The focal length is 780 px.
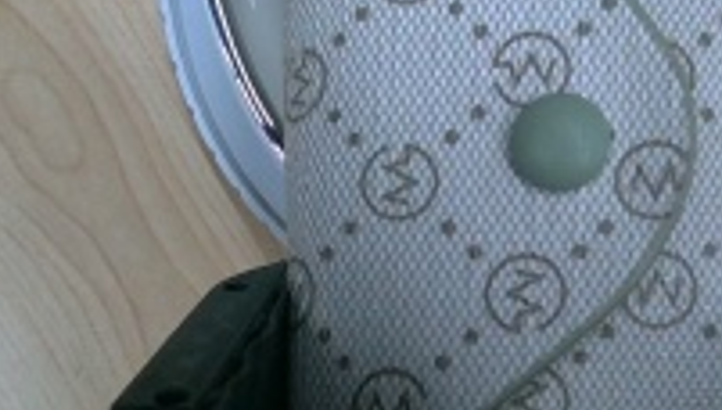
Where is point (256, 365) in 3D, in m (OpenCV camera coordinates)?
(-0.010, 0.016, 0.079)

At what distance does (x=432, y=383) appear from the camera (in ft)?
0.271

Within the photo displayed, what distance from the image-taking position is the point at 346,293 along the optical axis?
8.5cm

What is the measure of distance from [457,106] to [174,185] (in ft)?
0.406

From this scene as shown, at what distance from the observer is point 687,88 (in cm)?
8.1

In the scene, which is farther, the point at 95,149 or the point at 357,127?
the point at 95,149

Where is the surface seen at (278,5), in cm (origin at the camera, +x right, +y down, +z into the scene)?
(-1.2, -3.1, 12.9)

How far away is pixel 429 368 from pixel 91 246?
0.133 metres

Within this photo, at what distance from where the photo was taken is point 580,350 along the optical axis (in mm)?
80

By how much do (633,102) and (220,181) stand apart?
13.1cm

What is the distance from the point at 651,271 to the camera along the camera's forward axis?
80 mm

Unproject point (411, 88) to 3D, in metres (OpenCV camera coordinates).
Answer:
(0.006, -0.012, 0.085)

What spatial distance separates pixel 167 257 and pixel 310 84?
0.119 meters

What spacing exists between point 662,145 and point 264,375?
4.8 cm

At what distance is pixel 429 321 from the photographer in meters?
0.083

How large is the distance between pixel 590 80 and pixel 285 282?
41 millimetres

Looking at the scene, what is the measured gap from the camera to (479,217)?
0.272ft

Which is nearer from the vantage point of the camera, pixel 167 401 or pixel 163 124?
pixel 167 401

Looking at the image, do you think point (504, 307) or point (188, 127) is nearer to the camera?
point (504, 307)

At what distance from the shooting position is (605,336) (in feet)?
0.263

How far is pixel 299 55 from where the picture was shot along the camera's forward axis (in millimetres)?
89
